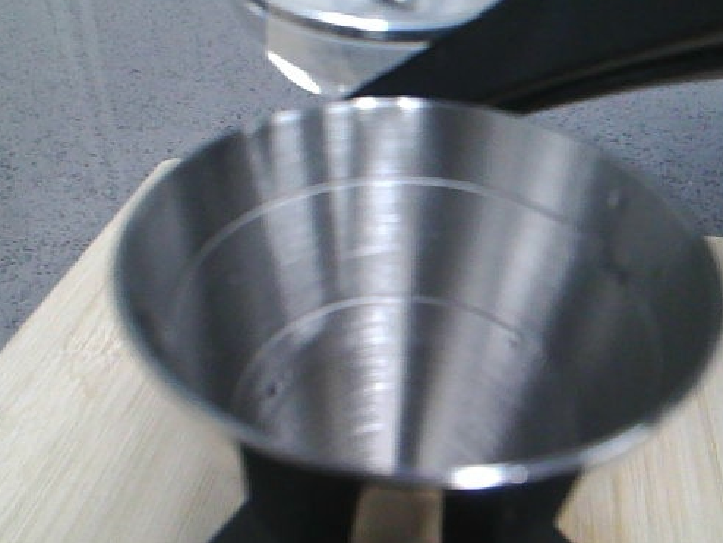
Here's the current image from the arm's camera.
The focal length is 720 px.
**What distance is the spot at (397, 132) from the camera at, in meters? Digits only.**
0.100

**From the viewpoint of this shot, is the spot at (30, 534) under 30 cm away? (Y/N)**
Y

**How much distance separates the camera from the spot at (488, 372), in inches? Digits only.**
5.2

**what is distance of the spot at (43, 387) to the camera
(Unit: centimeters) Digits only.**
22.1

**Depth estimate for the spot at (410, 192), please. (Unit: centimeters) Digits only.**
11.3

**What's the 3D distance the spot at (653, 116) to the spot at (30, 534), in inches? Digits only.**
14.9

